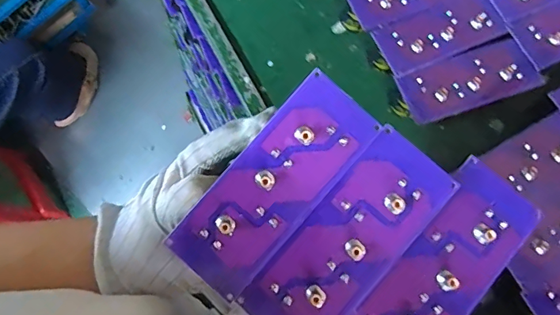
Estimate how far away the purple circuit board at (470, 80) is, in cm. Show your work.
Endpoints: (405, 102), (529, 60)
Real size ~ 12.8 cm
Size in the image = sqrt((529 - 405)**2 + (102 - 60)**2) = 131 px
Focal length ~ 450 px
Distance from the camera = focal length * real size / size in the image = 450 * 12.8 / 131 = 44.0 cm
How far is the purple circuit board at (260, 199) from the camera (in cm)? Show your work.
Endpoints: (351, 97), (197, 274)
Real size ~ 13.9 cm
Size in the image = sqrt((351 - 197)**2 + (274 - 97)**2) = 235 px
Distance from the camera = focal length * real size / size in the image = 450 * 13.9 / 235 = 26.6 cm
